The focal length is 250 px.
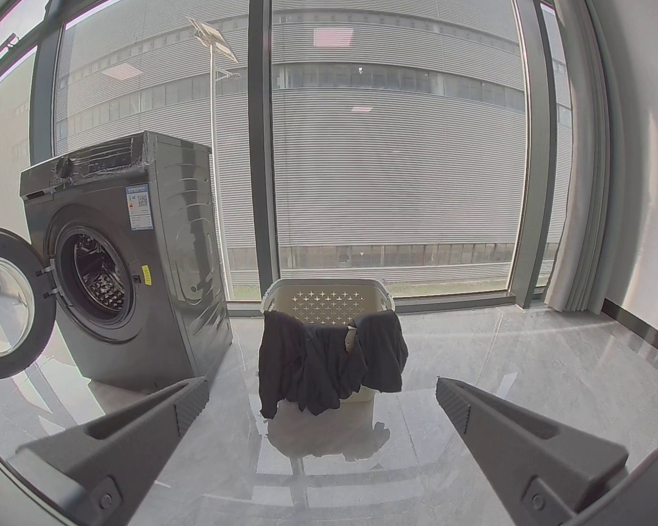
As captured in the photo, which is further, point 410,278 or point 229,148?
point 410,278

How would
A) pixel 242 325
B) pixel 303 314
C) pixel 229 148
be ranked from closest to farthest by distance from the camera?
pixel 303 314, pixel 229 148, pixel 242 325

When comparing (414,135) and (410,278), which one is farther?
(410,278)

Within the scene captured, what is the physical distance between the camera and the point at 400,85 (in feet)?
3.311

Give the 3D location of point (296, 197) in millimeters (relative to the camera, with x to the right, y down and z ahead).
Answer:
(-156, -322, 1170)

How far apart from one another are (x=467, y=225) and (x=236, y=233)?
123.7 cm

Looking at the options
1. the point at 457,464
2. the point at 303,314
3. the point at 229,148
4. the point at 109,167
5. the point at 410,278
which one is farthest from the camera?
the point at 410,278

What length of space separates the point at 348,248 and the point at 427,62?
1047mm

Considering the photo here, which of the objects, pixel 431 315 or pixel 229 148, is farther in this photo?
pixel 431 315

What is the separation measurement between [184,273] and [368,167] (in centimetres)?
93.1

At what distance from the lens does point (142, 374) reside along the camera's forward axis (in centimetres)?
66.5

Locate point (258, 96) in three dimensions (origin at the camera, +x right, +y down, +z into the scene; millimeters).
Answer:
(-283, -686, 868)

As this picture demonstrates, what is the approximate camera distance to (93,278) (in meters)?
0.674

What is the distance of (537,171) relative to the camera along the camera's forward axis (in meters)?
1.094

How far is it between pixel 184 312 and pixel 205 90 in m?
1.043

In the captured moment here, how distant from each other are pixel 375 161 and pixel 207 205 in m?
0.791

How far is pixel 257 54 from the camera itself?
0.803m

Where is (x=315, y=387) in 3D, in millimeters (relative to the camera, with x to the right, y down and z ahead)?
(-34, 346, 644)

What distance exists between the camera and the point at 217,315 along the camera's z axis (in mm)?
905

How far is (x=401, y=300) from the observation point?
4.463 feet

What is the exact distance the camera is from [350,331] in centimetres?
64.5

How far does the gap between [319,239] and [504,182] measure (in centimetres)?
110.1

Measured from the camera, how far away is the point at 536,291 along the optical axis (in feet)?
4.439
